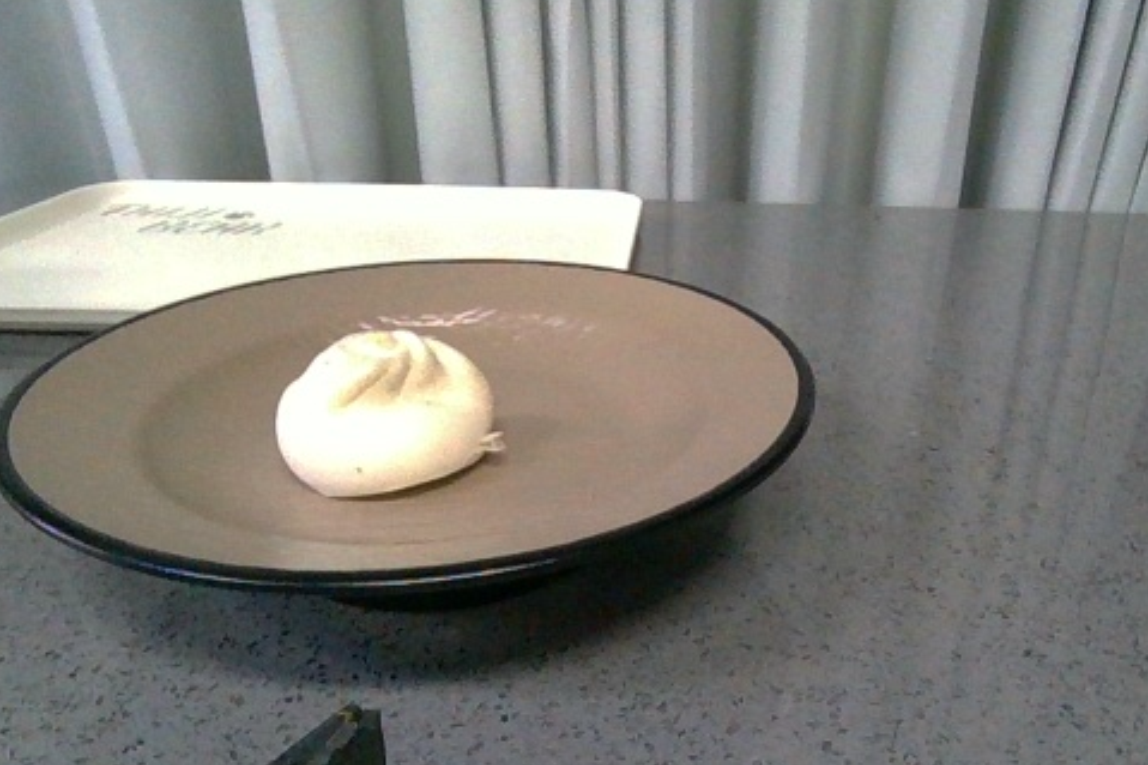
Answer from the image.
The cream-white bun width? A rough figure will do.
Answer: approx. 6 cm
Let me know the depth of the cream-white tray. A rough figure will do.
Answer: approx. 56 cm
